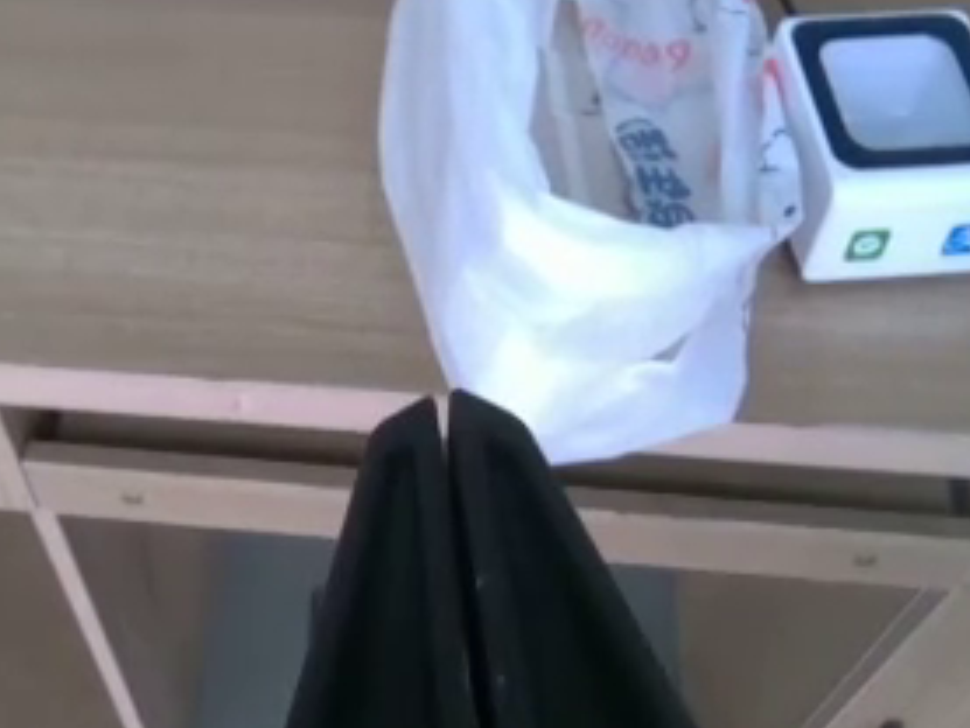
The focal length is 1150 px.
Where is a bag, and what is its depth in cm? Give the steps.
Pixel: (583, 134)
Endpoints: (383, 179), (775, 86)
Apparent size = sqrt((775 - 383)**2 + (179 - 86)**2) = 403 px
Real size ~ 19.7 cm
Distance = focal length * real size / apparent size = 1150 * 19.7 / 403 = 56.2 cm
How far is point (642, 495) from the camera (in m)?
0.612
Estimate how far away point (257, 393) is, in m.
0.517
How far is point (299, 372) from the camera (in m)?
0.516
